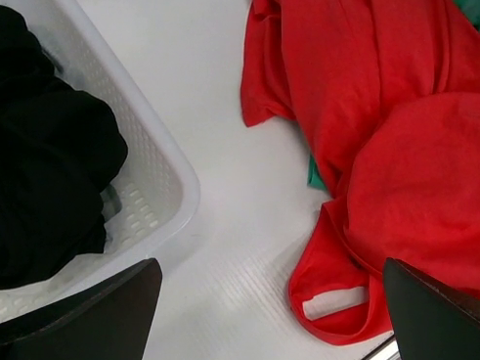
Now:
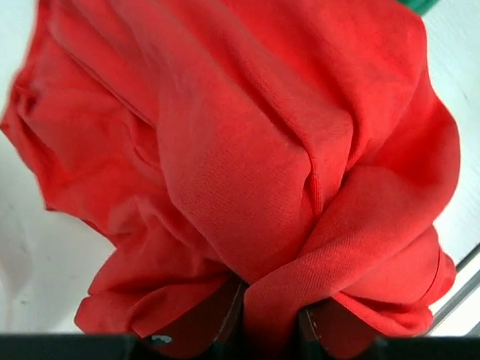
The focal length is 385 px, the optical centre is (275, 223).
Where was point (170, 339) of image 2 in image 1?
on the gripper
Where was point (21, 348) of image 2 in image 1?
on the gripper
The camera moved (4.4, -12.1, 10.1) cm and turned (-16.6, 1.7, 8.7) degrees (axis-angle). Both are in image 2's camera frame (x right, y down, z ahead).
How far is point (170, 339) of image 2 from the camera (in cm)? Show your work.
In image 1: it moves with the camera, so can't triangulate
Depth by eye ≈ 7.3 cm
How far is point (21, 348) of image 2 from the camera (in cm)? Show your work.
In image 1: it moves with the camera, so can't triangulate
Depth by eye ≈ 3.4 cm
